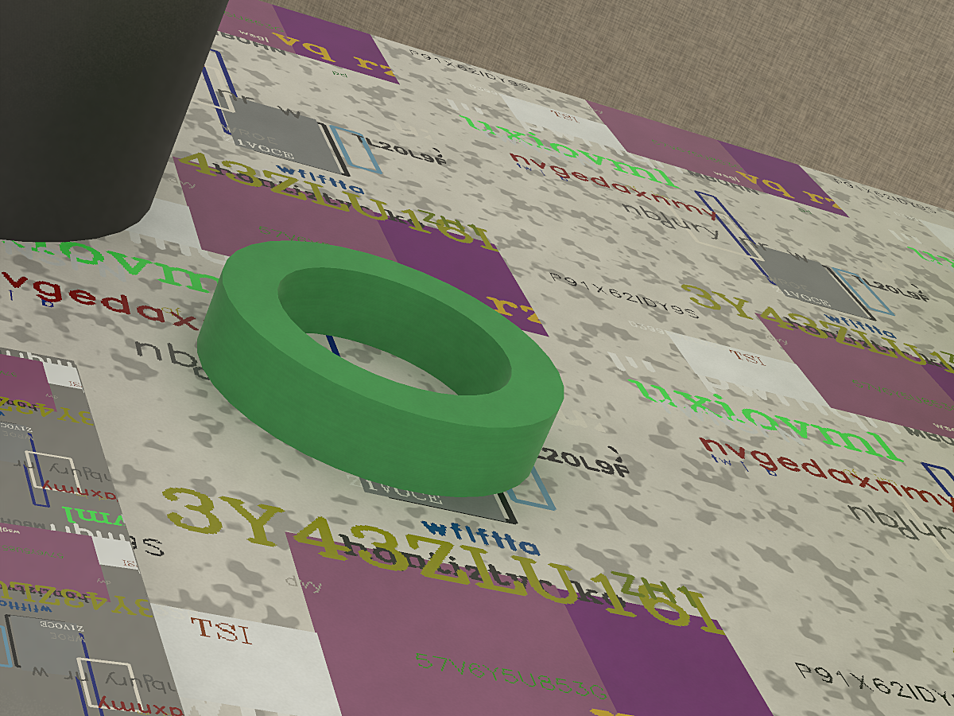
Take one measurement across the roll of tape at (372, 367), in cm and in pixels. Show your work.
Real span: about 10.7 cm
Edge pixels: (211, 303), (546, 437)
Span in the image = sqrt((546 - 211)^2 + (437 - 303)^2) = 361 px
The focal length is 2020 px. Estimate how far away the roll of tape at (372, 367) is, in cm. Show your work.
Distance = focal length * real span / span in the image = 2020 * 10.7 / 361 = 59.9 cm
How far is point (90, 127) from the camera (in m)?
0.618
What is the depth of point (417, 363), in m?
0.656
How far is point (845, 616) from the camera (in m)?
0.612
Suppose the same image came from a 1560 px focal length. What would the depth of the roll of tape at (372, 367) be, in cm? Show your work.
Distance = focal length * real span / span in the image = 1560 * 10.7 / 361 = 46.2 cm
